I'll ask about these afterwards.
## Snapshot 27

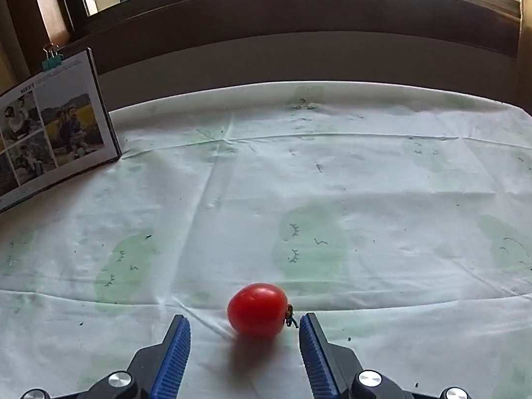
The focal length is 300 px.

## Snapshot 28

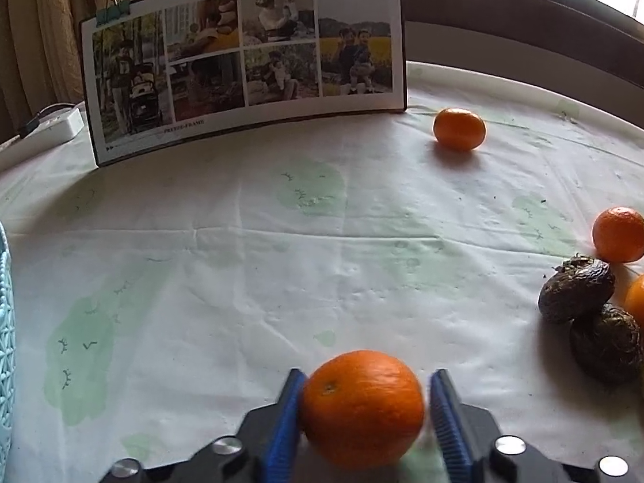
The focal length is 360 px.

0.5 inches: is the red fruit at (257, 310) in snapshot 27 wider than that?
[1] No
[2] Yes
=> [2] Yes
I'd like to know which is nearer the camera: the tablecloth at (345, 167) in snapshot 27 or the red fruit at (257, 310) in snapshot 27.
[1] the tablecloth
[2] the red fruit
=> [2] the red fruit
